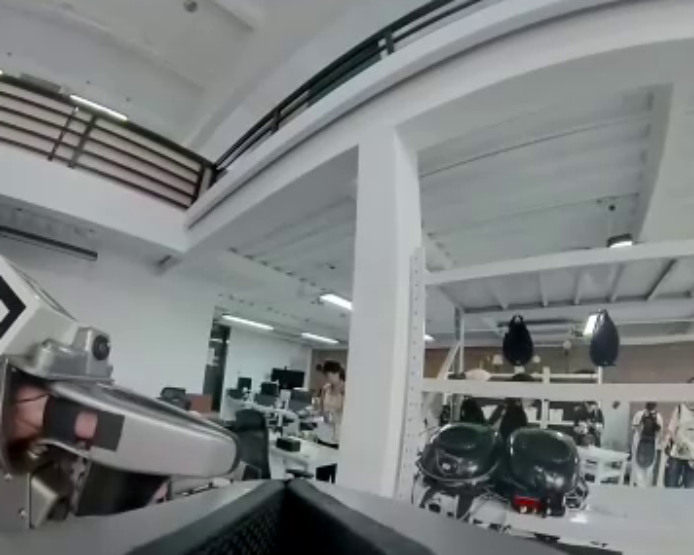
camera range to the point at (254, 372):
4.6 metres
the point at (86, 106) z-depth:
2.4 metres
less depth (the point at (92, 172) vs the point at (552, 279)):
The point at (552, 279)
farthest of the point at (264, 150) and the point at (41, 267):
The point at (41, 267)
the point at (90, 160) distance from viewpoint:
2.5 metres
